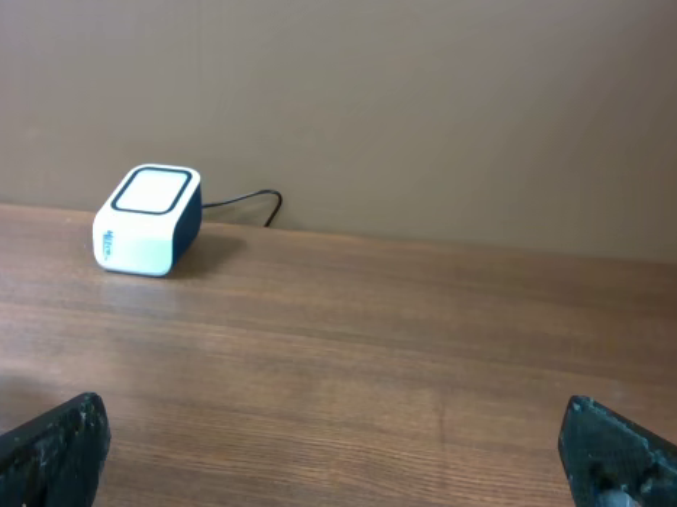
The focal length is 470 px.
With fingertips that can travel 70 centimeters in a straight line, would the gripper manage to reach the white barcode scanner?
Yes

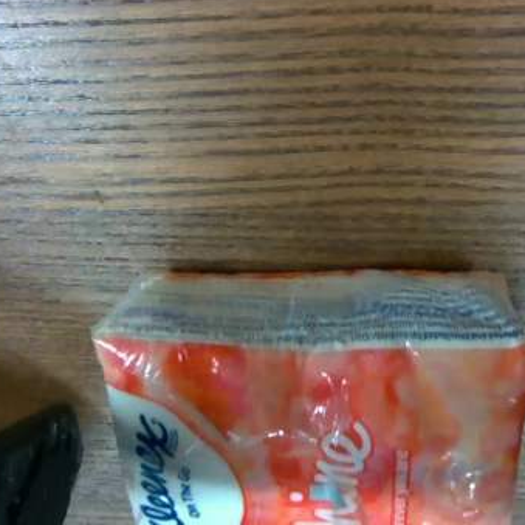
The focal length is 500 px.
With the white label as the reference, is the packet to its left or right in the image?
Right

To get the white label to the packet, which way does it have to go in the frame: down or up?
Up

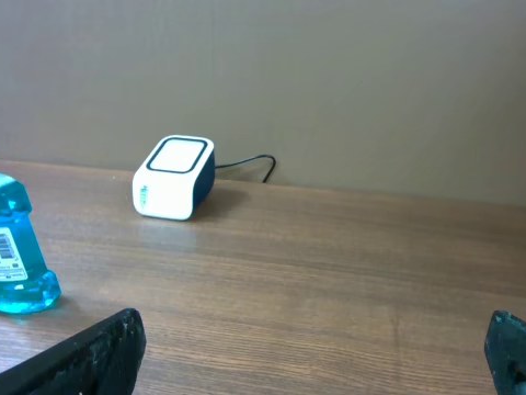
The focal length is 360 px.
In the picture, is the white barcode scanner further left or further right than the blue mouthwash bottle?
Right

